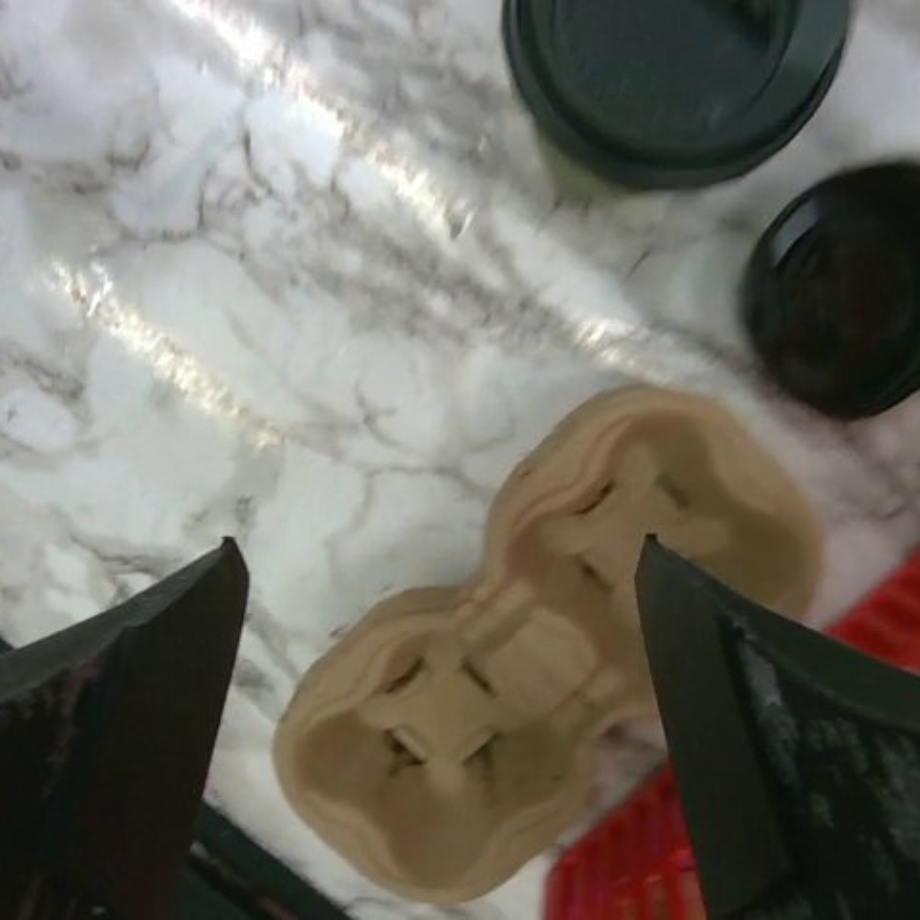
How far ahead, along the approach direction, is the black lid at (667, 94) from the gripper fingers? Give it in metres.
Roughly 0.112 m ahead of the tips.
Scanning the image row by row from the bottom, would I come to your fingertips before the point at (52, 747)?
No.
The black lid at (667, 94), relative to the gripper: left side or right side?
Right for the black lid at (667, 94).
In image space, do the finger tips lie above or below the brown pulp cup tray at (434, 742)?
In the image, the finger tips are above the brown pulp cup tray at (434, 742).
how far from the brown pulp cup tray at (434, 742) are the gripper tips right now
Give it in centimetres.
My estimate: 19.4 cm.
